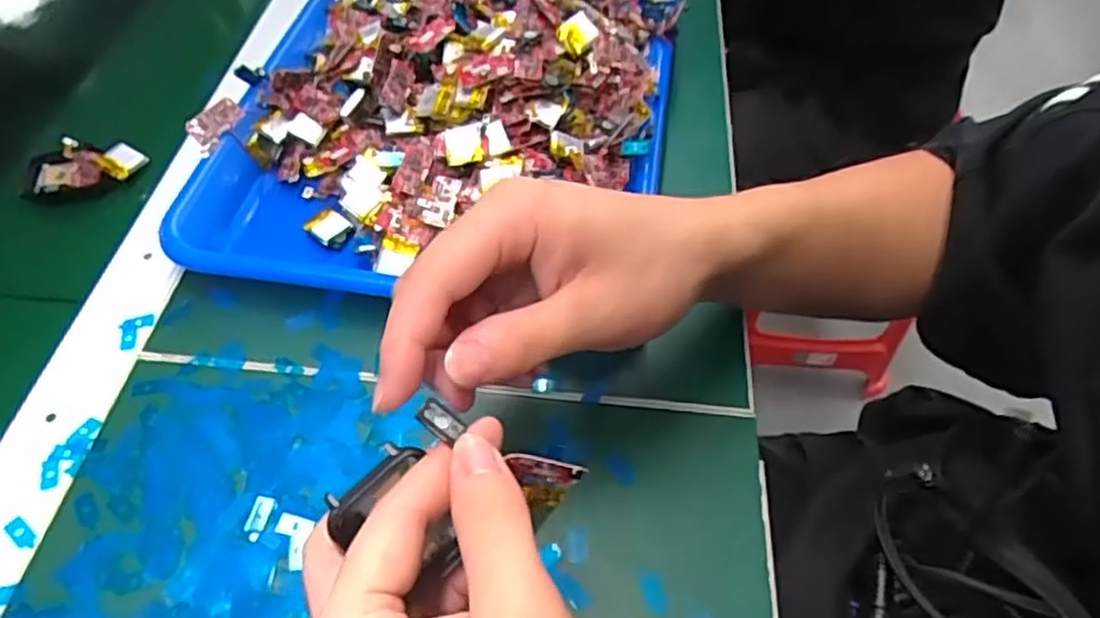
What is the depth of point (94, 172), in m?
0.412
